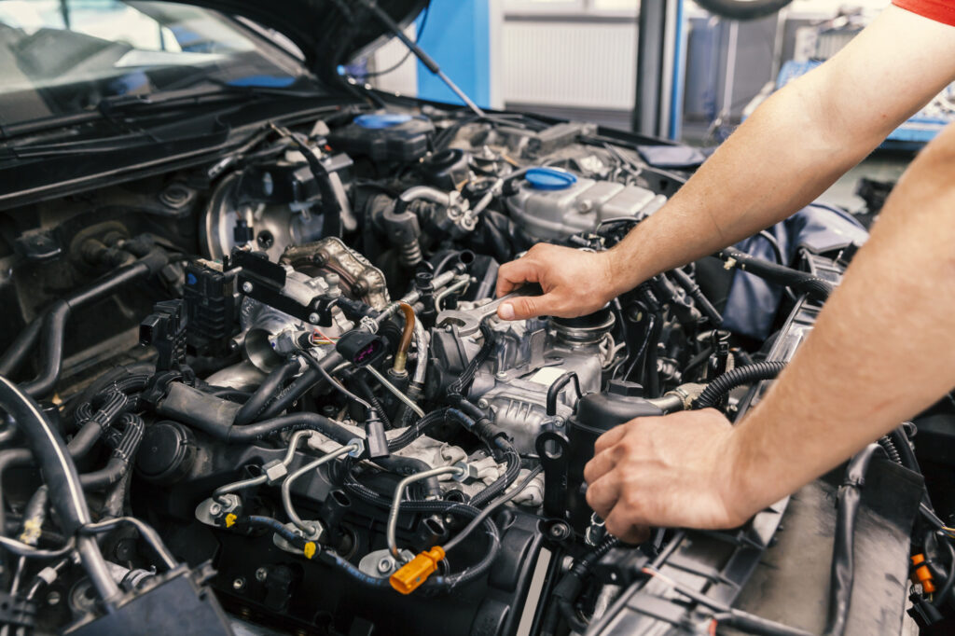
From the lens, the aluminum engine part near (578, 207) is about 1.62 meters away.
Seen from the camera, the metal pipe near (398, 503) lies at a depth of 1.11 meters.
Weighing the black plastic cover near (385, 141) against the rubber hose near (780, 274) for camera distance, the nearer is the rubber hose.
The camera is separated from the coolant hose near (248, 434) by 1.21 meters.
